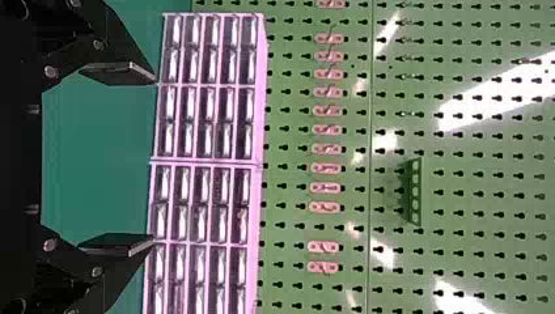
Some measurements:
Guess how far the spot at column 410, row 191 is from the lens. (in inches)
About 27.3 in.
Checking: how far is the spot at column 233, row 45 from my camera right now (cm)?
About 61.0 cm.
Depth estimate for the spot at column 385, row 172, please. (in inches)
About 28.7 in.
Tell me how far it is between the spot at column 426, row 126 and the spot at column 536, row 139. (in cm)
About 29.2 cm.
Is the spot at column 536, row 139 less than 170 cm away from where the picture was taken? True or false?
True.
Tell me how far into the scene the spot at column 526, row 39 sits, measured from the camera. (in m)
About 0.737 m.
